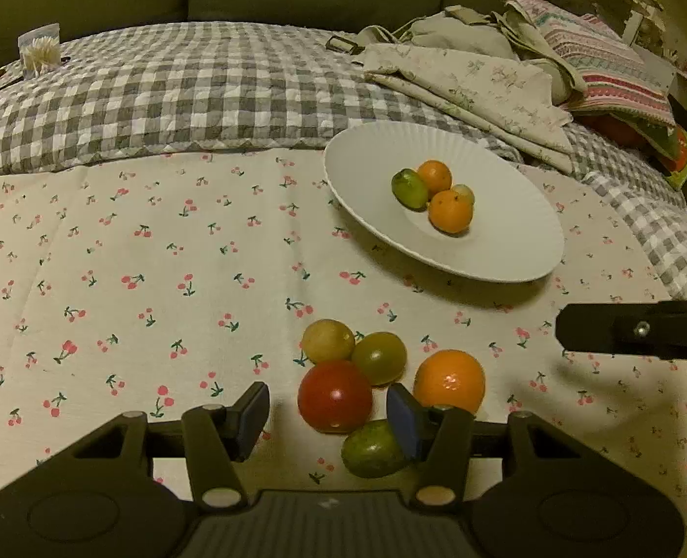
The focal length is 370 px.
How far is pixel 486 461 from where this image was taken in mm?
173

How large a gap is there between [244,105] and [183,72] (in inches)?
3.47

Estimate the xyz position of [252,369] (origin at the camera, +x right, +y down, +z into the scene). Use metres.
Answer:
(-0.050, 0.049, 0.190)

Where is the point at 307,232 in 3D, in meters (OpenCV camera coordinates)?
(-0.026, -0.035, 0.270)

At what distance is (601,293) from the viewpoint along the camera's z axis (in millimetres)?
290

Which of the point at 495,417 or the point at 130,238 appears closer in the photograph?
the point at 495,417

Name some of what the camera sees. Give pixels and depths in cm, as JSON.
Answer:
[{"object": "round red tomato-like fruit", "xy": [334, 395], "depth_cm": 16.2}, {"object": "green oval fruit", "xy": [371, 449], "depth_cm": 15.3}, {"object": "cream cherry-printed cloth", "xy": [137, 270], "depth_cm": 22.2}, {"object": "olive-green round fruit", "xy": [379, 358], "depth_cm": 18.9}, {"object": "grey-and-white checked quilt", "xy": [162, 103], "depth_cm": 29.8}, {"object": "bright orange mandarin", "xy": [449, 381], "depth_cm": 17.0}]

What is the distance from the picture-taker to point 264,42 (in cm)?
47.1

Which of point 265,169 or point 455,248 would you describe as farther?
point 265,169

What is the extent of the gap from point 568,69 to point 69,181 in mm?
713

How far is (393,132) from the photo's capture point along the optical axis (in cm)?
34.0

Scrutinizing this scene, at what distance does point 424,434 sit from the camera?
0.312 feet

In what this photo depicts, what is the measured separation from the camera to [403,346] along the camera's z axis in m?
0.20

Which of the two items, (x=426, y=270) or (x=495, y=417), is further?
(x=426, y=270)

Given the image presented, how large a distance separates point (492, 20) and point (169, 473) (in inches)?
35.78

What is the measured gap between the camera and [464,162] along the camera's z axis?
1.127ft

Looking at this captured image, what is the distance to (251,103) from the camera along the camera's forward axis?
32.3 cm

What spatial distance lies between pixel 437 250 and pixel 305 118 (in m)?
0.19
